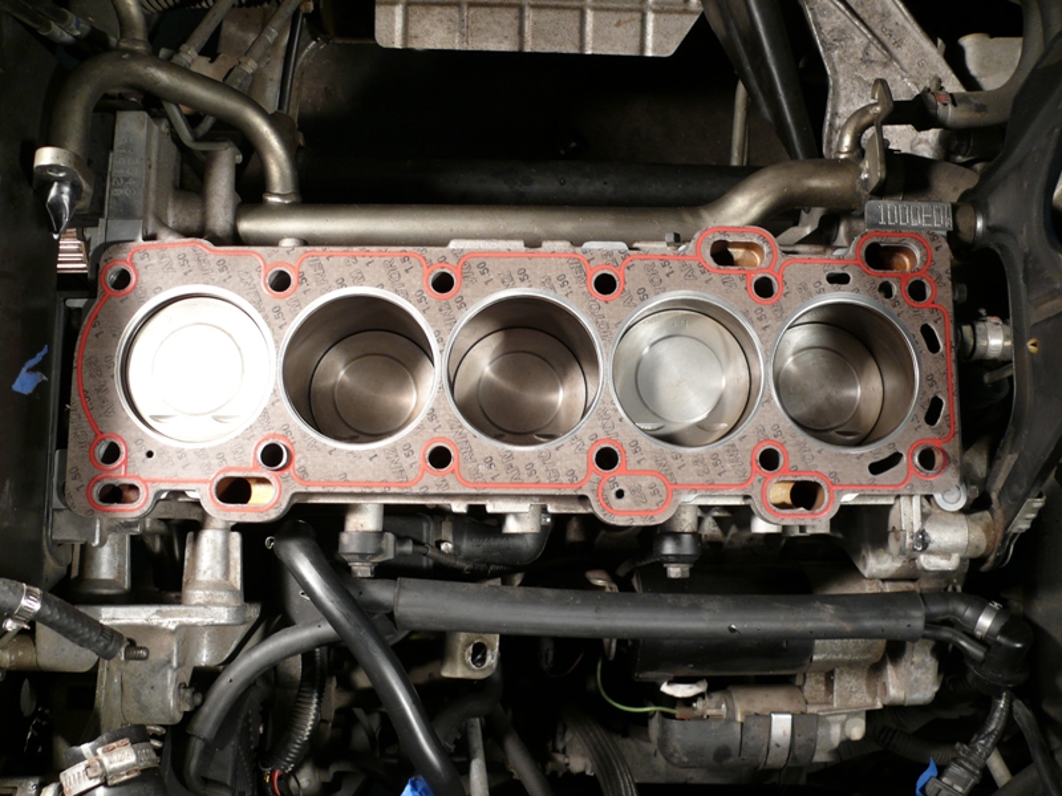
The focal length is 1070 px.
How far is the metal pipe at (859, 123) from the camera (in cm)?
66.2
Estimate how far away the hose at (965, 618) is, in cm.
68.0
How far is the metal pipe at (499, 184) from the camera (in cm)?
85.5
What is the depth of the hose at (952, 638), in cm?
68.9
